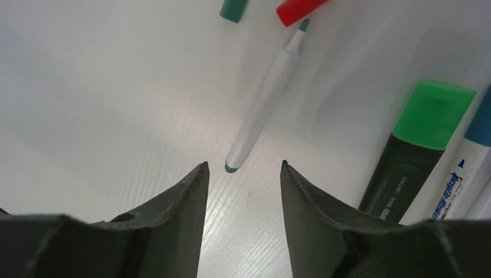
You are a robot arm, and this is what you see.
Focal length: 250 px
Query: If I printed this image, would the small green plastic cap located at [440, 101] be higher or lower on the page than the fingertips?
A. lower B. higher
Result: B
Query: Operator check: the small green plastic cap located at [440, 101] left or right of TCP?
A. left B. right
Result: B
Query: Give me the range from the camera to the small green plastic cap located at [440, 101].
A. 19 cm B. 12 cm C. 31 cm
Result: B
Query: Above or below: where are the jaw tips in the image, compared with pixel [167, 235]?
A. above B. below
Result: A
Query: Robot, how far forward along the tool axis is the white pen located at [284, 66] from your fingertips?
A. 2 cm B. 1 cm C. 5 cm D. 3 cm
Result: C
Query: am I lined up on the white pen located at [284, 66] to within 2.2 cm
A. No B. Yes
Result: A
